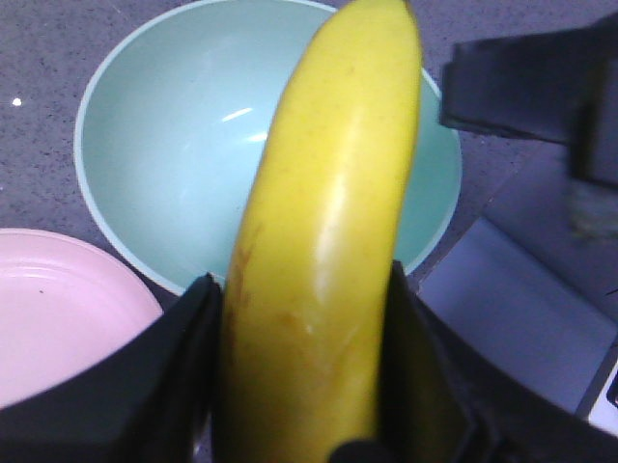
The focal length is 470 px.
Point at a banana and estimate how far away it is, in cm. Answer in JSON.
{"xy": [312, 256], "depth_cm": 10.0}
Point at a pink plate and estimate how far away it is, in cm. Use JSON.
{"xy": [73, 304], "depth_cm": 27.9}
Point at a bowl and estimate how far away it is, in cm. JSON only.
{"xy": [177, 108], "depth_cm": 30.7}
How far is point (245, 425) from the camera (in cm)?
10.0
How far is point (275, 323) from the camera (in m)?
0.099
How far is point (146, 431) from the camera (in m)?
0.070
